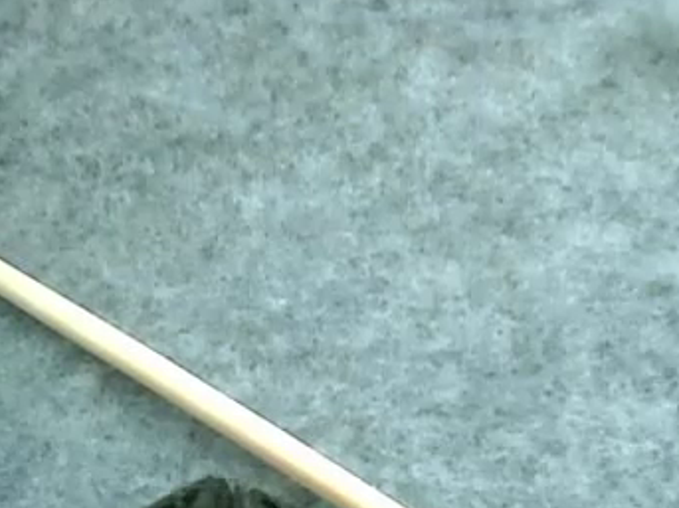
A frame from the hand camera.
**Question:** what depth is the surface at (274, 344) at
A rough figure will do. Reply in plain English.
**Answer:** The camera depth at the surface at (274, 344) is 15 centimetres.

**Question:** Quick one: depth of the surface at (515, 412)? A rough figure will do. Reply in plain English.
**Answer:** The image puts the surface at (515, 412) at a depth of 15 centimetres.

**Question:** I'd like the distance from the camera to the surface at (84, 447). A rough figure will do. Reply in plain English.
**Answer:** The z-distance from the camera to the surface at (84, 447) is 15 centimetres.

